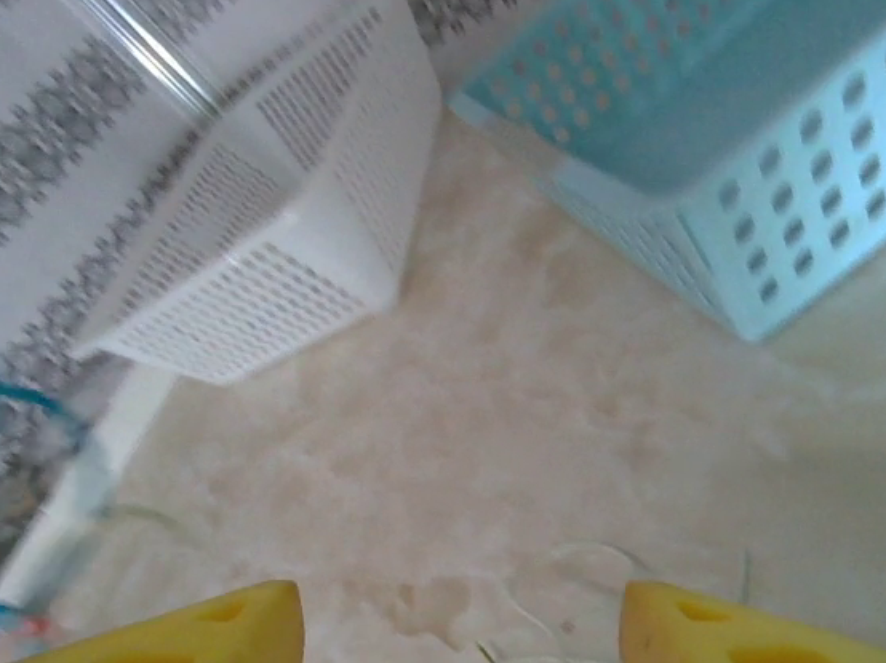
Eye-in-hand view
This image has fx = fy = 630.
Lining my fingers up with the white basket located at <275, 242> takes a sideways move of 9.7 centimeters to the left.
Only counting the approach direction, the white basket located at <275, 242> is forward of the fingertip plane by 26.5 centimeters.
